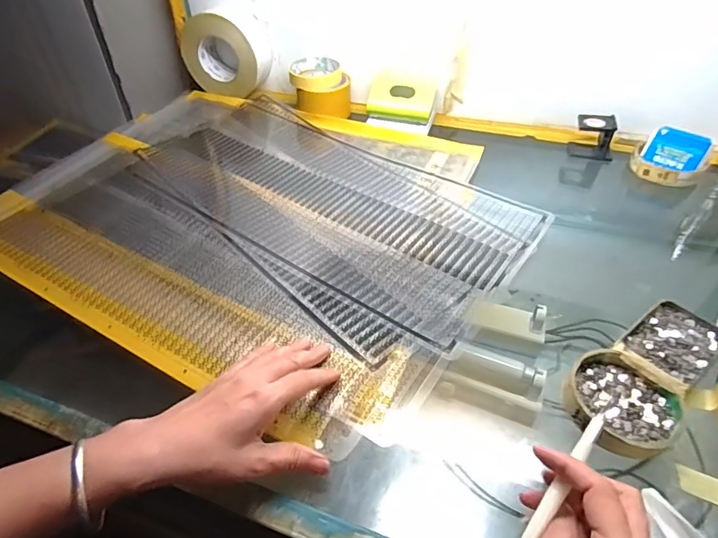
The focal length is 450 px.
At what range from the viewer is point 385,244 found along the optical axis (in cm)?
51.7

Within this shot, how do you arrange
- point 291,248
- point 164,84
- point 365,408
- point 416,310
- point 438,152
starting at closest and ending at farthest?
point 365,408 → point 416,310 → point 291,248 → point 438,152 → point 164,84

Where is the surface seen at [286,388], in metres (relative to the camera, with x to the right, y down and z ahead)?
(-0.054, 0.088, 0.332)

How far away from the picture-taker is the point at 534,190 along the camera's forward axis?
0.80m

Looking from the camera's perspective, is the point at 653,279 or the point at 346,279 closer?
the point at 346,279

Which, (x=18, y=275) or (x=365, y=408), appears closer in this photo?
(x=365, y=408)

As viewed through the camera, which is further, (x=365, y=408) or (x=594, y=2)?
(x=594, y=2)

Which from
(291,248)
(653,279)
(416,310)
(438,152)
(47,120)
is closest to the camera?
(416,310)

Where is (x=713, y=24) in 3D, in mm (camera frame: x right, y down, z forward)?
(461, -321, 625)

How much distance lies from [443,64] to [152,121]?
1.571 ft

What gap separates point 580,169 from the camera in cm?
72.0

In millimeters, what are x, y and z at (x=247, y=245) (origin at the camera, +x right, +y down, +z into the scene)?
(-129, -27, 515)

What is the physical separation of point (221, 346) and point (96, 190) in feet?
1.15

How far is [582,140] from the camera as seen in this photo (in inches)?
27.08

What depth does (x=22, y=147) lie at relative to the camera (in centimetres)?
112.9

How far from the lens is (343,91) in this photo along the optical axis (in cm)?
72.7

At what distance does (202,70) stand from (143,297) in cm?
51.7

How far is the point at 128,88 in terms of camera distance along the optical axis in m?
0.97

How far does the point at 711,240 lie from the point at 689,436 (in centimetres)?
35.4

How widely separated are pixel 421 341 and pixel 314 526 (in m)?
0.17

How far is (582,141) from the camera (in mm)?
688

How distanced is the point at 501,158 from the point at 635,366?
0.47 metres

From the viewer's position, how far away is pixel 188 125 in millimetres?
731
